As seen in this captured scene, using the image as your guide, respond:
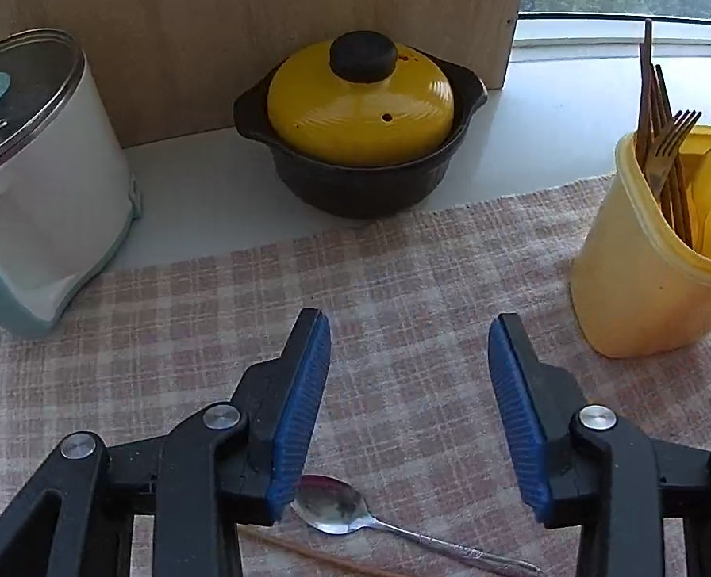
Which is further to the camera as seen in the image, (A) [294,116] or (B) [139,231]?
(B) [139,231]

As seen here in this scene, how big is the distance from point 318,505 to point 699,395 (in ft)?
0.946

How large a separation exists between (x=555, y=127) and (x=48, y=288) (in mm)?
495

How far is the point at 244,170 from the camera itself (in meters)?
0.424

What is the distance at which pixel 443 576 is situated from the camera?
0.850 ft

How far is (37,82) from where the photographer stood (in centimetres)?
26.1

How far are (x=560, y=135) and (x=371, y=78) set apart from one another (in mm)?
240

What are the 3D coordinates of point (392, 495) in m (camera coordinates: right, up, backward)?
(0.020, -0.130, -0.286)

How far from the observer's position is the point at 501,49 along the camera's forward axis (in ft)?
1.473

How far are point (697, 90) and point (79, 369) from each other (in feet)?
2.558

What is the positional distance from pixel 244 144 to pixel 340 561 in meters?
0.359

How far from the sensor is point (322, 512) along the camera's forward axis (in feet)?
0.909

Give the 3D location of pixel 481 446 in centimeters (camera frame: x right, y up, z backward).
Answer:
(7.8, -10.5, -30.1)

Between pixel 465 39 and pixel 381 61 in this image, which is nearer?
pixel 381 61

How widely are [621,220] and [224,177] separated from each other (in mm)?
324

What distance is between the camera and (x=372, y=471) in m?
0.295

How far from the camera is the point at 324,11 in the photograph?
37.5cm

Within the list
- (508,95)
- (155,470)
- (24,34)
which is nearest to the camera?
(155,470)

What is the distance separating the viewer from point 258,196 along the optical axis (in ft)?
1.334

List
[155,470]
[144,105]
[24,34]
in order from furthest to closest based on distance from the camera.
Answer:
[144,105] > [24,34] > [155,470]

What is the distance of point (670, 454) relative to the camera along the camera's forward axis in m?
0.072

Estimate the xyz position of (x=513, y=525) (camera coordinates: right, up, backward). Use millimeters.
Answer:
(94, -154, -273)

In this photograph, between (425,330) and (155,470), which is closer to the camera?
(155,470)
